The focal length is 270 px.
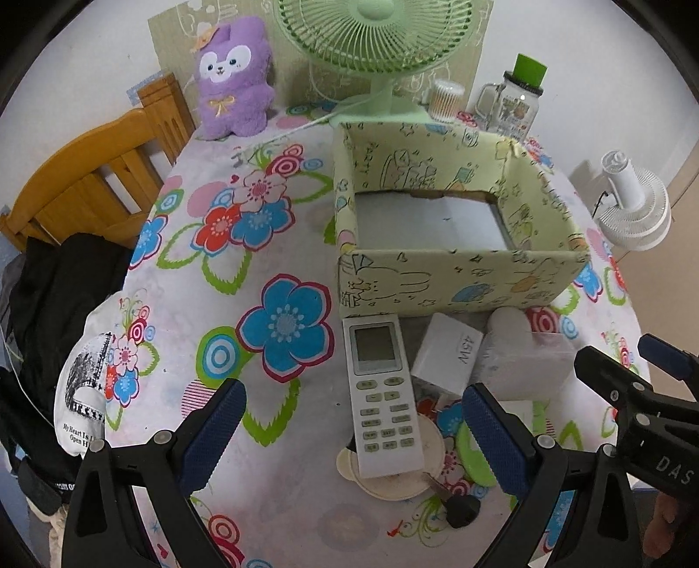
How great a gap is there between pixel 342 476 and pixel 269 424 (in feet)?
0.230

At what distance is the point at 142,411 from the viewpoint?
0.183 metres

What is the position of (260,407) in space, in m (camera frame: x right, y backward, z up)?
(-0.073, -0.194, -0.082)

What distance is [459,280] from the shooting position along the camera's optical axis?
0.161 metres

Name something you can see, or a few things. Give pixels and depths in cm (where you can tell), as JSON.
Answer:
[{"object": "purple plush", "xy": [233, 82]}, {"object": "white remote", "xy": [382, 393], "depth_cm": 17.6}, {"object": "white adapter", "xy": [448, 360], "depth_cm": 18.8}, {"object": "black key", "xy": [461, 509], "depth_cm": 15.5}, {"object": "table", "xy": [184, 380], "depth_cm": 19.9}, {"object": "open yellow patterned box", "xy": [454, 279], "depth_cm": 15.9}]

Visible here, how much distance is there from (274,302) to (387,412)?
13.5 centimetres

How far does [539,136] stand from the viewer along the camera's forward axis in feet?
1.473

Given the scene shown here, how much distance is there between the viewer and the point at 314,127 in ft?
1.170

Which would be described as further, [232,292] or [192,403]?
[232,292]

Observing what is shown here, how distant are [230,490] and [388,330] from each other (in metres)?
0.187

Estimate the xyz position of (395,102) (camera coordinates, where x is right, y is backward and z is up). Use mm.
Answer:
(74, -361, 349)

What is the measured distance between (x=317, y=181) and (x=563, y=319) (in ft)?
1.078

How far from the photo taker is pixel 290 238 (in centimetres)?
26.0

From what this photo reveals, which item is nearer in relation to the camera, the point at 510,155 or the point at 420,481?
the point at 420,481

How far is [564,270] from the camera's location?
15.3cm

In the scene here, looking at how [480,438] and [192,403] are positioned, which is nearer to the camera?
[480,438]

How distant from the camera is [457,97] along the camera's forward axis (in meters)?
0.331

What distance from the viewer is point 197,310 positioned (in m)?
0.227
